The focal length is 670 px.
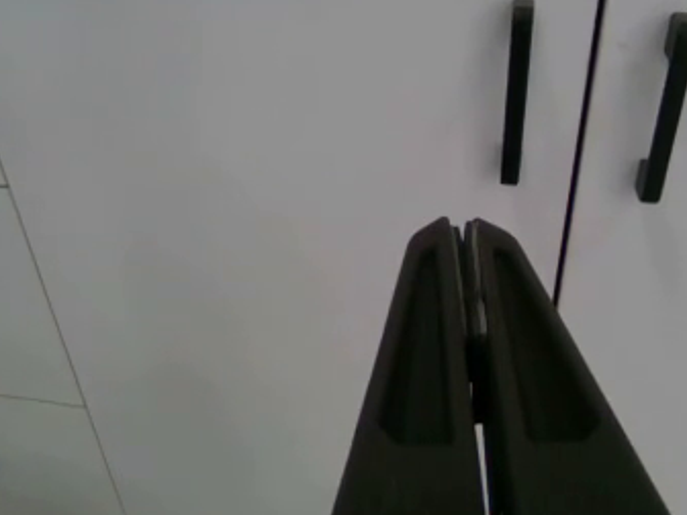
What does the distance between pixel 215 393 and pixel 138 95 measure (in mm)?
265

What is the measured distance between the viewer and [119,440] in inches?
25.78

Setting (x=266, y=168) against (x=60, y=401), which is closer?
(x=266, y=168)

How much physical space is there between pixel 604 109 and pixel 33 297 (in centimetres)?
46.1

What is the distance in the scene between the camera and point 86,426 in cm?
65.4

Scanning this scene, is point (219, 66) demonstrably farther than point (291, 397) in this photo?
No

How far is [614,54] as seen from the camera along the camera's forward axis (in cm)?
37.9

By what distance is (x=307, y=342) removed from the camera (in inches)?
21.31

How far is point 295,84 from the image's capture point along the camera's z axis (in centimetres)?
42.6

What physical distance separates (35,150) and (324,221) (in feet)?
0.674

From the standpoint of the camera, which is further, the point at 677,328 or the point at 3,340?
the point at 3,340

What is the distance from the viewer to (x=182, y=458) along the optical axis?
65.3cm

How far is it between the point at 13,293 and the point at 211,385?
17.5cm

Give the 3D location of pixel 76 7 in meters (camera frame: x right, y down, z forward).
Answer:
(-0.161, -0.152, 0.427)

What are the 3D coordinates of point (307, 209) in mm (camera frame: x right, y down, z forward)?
(-24, -33, 474)

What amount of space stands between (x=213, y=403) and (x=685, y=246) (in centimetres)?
40.4

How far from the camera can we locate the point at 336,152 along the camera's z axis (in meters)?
0.446

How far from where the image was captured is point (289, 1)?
0.398 meters

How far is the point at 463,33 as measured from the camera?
38.9cm

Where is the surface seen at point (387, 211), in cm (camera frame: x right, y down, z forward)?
(3.1, -3.1, 46.3)

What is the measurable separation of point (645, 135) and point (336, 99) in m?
0.194
